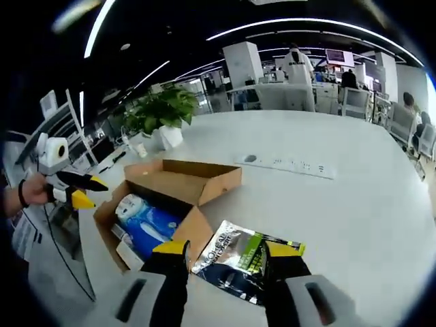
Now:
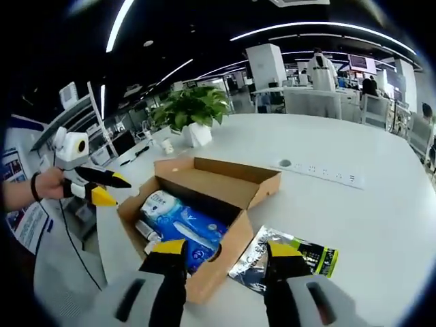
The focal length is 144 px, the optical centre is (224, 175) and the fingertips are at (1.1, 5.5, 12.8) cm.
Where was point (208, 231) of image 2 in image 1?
[169, 229]
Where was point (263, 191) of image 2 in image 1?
[216, 187]
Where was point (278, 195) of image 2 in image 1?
[240, 190]
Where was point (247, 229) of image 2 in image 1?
[203, 226]
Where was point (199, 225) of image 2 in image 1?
[162, 223]
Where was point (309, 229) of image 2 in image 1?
[272, 222]
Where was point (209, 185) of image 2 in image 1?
[170, 185]
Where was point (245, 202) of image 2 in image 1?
[195, 199]
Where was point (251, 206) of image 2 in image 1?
[204, 202]
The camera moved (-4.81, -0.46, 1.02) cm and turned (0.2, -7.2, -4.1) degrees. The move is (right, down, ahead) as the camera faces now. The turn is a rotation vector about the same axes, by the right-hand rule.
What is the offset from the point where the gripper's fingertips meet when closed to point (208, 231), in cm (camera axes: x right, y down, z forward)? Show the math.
In image 1: (169, 229)
Lens distortion: too large to triangulate
Estimated depth ≈ 22.2 cm
Right of the camera ≈ -2.6 cm
Down from the camera ≈ 9.2 cm
From the fingertips = (right, down, depth) - fingertips = (-2.6, 9.2, 22.2) - (1.1, 5.5, 12.8) = (-3.7, 3.7, 9.4) cm
Is that point where the fingertips would close? no
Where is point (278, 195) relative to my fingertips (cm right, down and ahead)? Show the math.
In image 1: (240, 190)
Lens distortion: too large to triangulate
Estimated depth ≈ 31.7 cm
Right of the camera ≈ 12.6 cm
Down from the camera ≈ 4.6 cm
From the fingertips = (right, down, depth) - fingertips = (12.6, 4.6, 31.7) - (1.1, 5.5, 12.8) = (11.5, -0.9, 18.9) cm
Is that point where the fingertips would close? no
